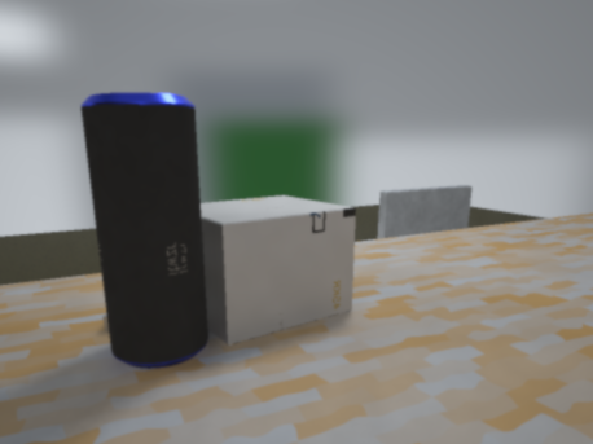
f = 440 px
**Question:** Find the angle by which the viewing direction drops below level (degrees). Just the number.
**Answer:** 10

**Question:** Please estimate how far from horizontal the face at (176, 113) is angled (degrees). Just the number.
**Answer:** 90

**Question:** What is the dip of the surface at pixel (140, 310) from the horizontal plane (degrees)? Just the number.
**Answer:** 90

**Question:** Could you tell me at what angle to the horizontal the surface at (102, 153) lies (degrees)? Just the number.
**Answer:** 90

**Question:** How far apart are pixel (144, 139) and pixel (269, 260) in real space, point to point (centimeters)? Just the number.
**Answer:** 10

